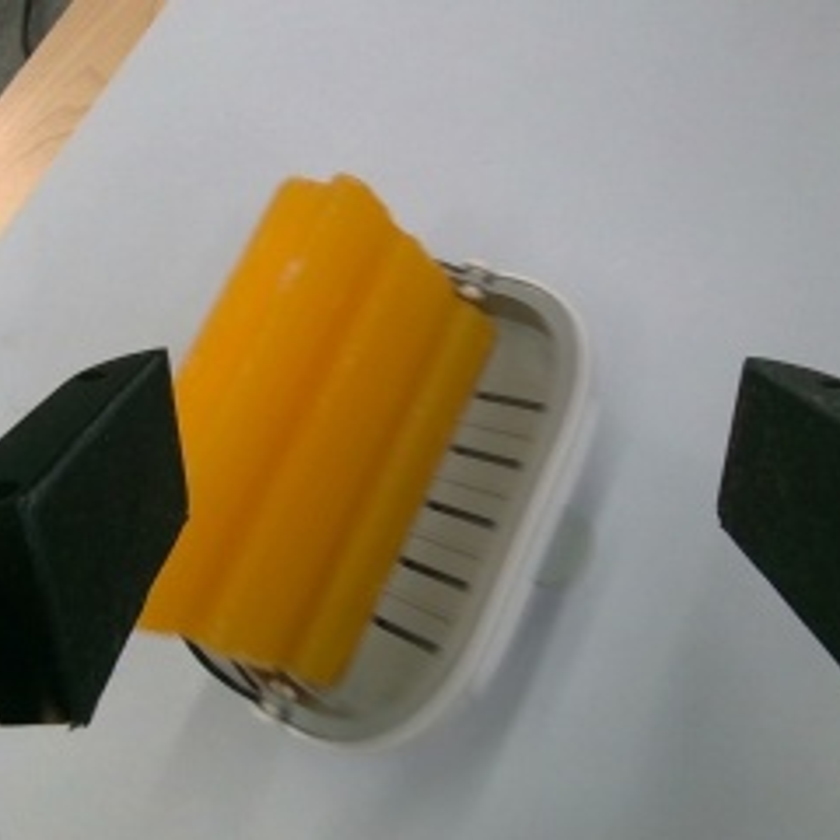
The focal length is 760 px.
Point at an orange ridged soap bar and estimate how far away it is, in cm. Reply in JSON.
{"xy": [337, 435], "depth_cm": 18.3}
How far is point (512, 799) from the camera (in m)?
0.213
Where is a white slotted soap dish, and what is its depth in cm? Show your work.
Pixel: (519, 526)
Edge pixels: (297, 729), (577, 314)
Size in the image = √((577 - 297)² + (729 - 314)²) = 501 px
True size ≈ 12.3 cm
Depth = focal length · true size / size in the image = 760 · 12.3 / 501 = 18.7 cm
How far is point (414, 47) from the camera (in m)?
0.291
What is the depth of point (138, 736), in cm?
23.0
